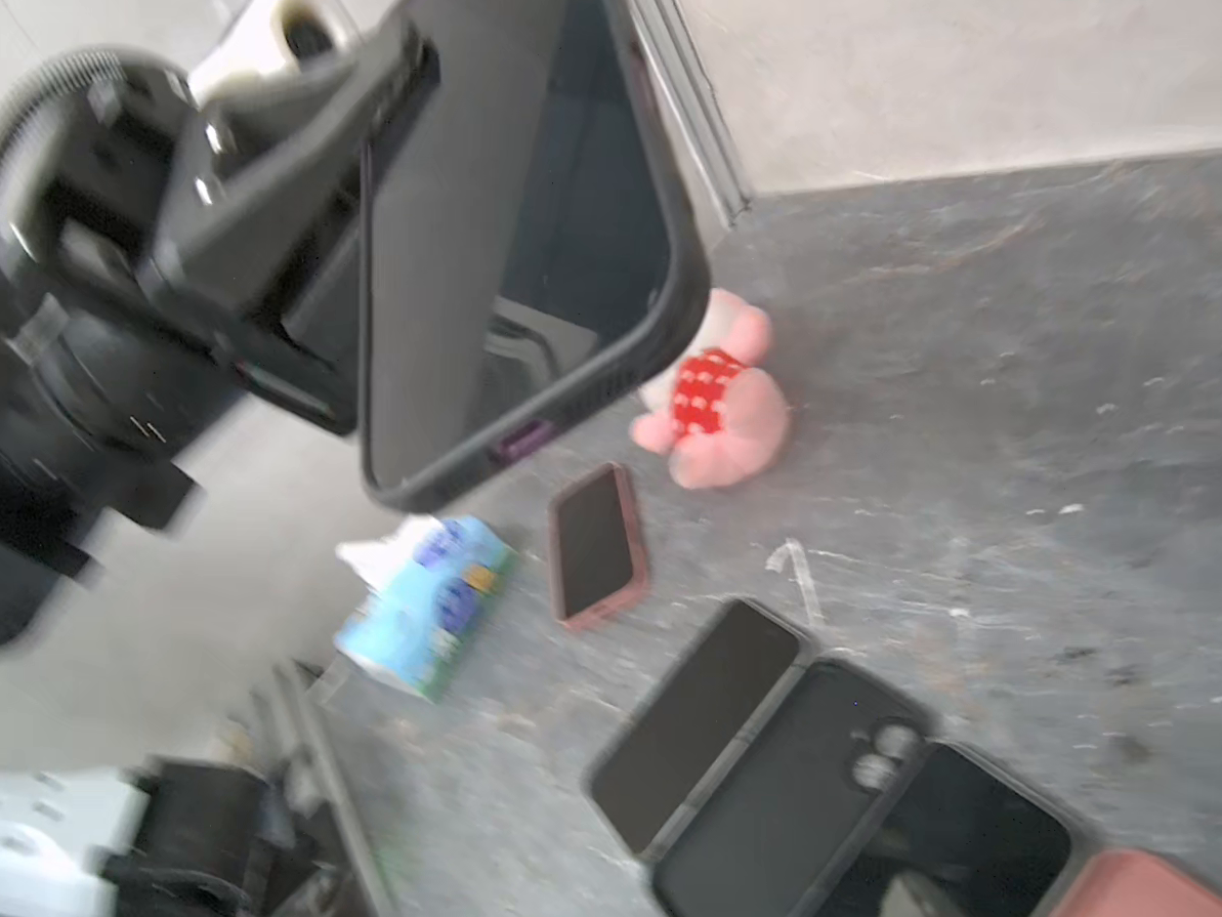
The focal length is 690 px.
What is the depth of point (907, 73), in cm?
61.0
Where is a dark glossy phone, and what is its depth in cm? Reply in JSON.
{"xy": [768, 844], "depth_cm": 33.7}
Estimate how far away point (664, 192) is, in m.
0.099
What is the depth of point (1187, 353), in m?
0.382
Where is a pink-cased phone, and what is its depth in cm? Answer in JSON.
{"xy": [612, 600], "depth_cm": 50.2}
